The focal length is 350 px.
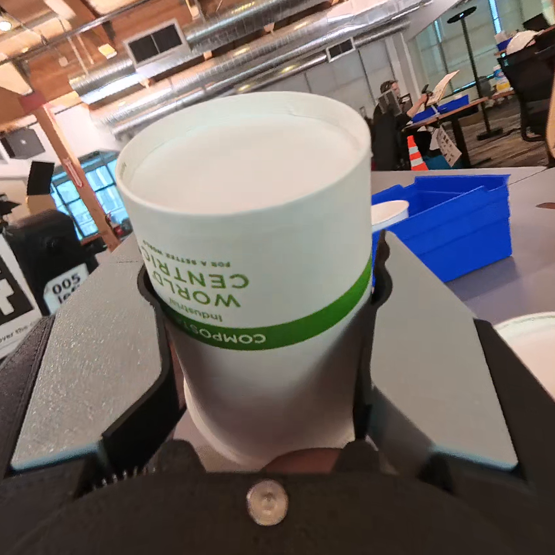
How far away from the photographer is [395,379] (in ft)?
0.24

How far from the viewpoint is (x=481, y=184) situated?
45.6 centimetres

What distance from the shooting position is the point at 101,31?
4085mm

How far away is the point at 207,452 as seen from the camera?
333 millimetres

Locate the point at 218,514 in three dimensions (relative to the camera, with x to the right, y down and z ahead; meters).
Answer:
(-0.008, 0.032, 0.050)

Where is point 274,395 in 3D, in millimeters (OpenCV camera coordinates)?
(-1, 33, 102)

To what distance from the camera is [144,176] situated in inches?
3.29

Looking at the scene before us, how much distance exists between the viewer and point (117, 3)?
3984mm

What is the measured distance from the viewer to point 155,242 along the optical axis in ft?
0.26

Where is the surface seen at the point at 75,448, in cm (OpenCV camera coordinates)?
(-3.4, 2.9, 6.0)

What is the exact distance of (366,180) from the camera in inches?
3.22

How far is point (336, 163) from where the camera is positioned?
7.7 centimetres
